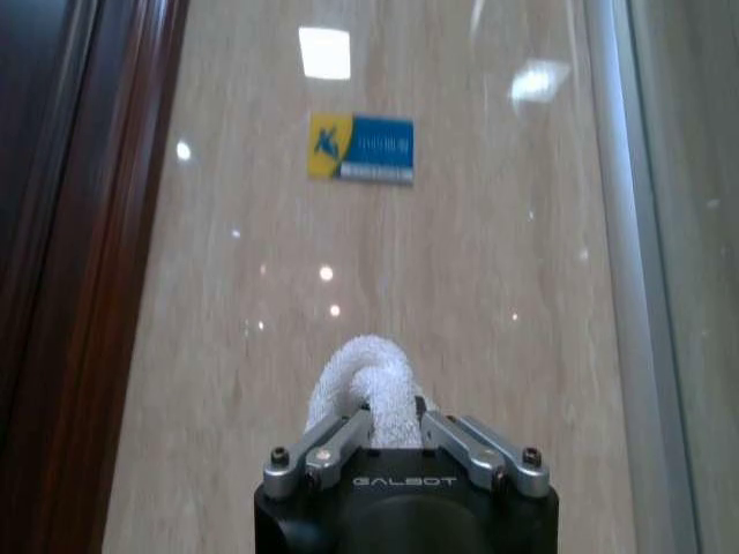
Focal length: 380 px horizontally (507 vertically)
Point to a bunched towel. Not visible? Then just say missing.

<366, 386>

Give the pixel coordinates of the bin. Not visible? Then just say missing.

missing

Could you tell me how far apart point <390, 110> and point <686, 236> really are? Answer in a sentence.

Point <686, 236> lies at a distance from point <390, 110> of about 0.35 m.

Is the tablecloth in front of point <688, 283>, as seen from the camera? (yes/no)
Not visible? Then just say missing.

missing

